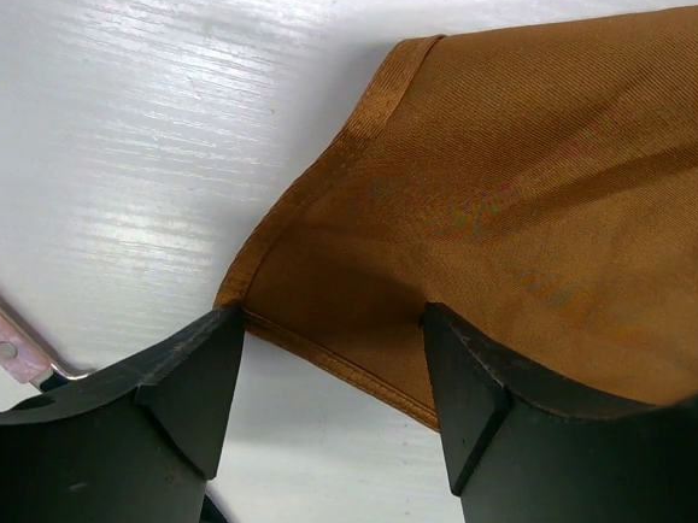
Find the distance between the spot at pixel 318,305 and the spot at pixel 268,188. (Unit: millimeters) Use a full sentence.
The Euclidean distance from the spot at pixel 318,305 to the spot at pixel 268,188 measures 40 millimeters.
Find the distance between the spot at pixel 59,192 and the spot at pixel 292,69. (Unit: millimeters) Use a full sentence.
The Euclidean distance from the spot at pixel 59,192 to the spot at pixel 292,69 measures 77 millimeters.
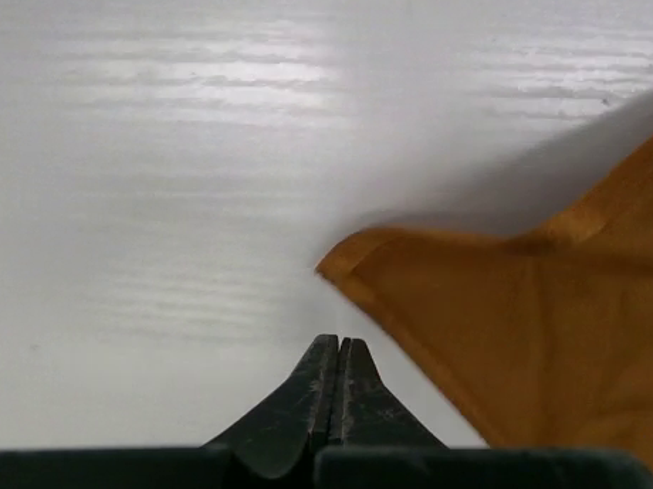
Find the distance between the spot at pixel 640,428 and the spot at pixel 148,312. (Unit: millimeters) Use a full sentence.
The Euclidean distance from the spot at pixel 640,428 to the spot at pixel 148,312 measures 160 millimeters.
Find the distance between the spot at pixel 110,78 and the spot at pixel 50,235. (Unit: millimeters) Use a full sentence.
The Euclidean distance from the spot at pixel 110,78 to the spot at pixel 50,235 measures 50 millimeters.
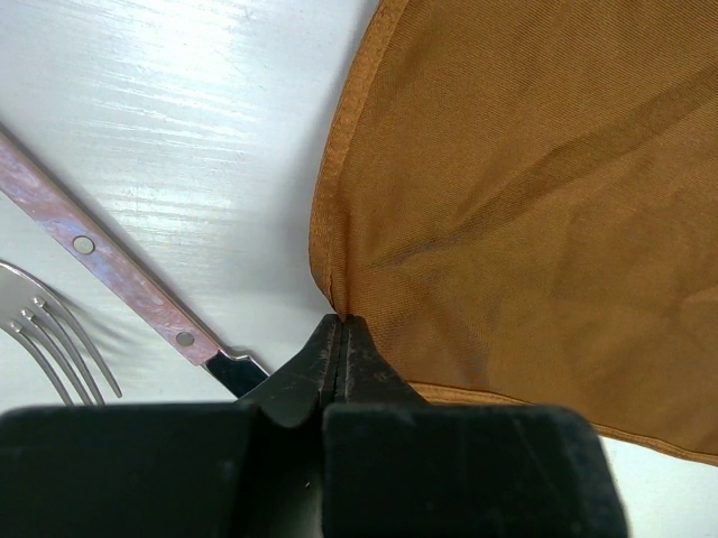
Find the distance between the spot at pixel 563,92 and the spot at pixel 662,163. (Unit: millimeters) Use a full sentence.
The Euclidean distance from the spot at pixel 563,92 to the spot at pixel 662,163 measures 51 millimeters.
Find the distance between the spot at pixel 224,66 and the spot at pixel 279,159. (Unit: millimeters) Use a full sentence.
The Euclidean distance from the spot at pixel 224,66 to the spot at pixel 279,159 measures 31 millimeters.
